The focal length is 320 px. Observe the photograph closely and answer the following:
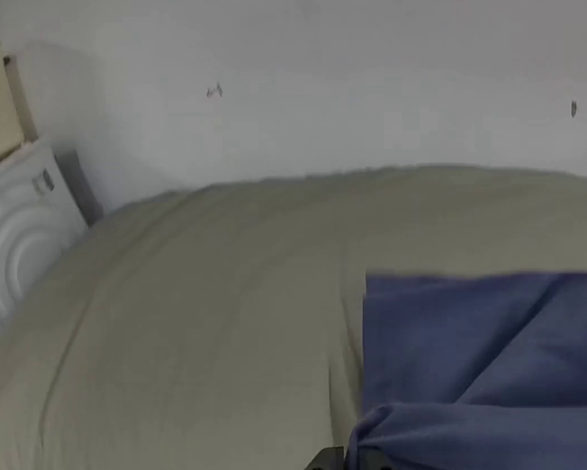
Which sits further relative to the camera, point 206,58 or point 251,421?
point 206,58

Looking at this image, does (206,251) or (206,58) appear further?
(206,58)

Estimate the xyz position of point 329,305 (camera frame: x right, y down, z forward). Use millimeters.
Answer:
(44, 86, 382)

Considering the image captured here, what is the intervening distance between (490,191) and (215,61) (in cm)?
77.6

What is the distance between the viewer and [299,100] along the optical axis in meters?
0.839

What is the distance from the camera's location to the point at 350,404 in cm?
25.9

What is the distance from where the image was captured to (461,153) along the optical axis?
2.598 ft

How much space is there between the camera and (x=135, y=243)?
0.694m

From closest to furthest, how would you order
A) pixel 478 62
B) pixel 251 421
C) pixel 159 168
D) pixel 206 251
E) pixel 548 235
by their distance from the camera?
pixel 251 421 < pixel 548 235 < pixel 206 251 < pixel 478 62 < pixel 159 168

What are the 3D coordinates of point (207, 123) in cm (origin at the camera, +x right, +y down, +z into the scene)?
(-26.1, -34.0, 93.1)

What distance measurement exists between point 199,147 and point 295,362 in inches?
32.74

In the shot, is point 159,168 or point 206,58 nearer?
point 206,58

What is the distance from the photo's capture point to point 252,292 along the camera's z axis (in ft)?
1.438

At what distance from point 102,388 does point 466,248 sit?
1.799 feet

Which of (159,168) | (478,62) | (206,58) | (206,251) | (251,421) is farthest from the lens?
(159,168)

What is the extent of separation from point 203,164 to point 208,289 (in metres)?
0.640

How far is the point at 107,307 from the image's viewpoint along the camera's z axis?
500 millimetres

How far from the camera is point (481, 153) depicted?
0.776 metres

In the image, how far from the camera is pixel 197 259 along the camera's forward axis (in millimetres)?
556

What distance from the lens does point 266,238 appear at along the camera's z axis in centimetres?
56.1

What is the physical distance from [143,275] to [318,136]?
1.899 ft

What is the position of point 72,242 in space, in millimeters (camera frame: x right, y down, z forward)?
(-781, -21, 982)

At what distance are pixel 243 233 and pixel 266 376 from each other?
1.086 ft
